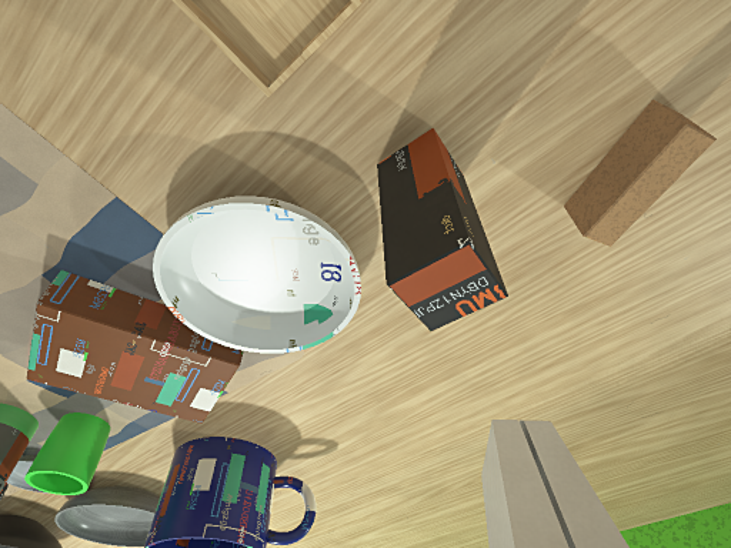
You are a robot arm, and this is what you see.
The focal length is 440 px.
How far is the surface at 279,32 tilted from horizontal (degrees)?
0°

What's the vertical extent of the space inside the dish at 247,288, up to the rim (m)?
0.02m

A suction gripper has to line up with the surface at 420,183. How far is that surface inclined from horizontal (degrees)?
90°

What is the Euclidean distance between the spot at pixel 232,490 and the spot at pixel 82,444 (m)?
0.12m

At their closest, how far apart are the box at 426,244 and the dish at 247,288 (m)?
0.03m

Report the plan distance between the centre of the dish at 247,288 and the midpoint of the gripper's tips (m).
0.12m

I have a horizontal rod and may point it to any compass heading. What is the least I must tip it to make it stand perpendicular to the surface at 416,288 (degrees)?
90°

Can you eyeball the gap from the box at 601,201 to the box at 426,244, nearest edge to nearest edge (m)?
0.06m

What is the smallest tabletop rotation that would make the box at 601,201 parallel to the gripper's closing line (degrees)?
67°

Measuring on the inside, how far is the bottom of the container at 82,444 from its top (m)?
0.04m

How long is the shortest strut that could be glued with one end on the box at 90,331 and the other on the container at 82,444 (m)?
0.08m

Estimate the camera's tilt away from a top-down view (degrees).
42°

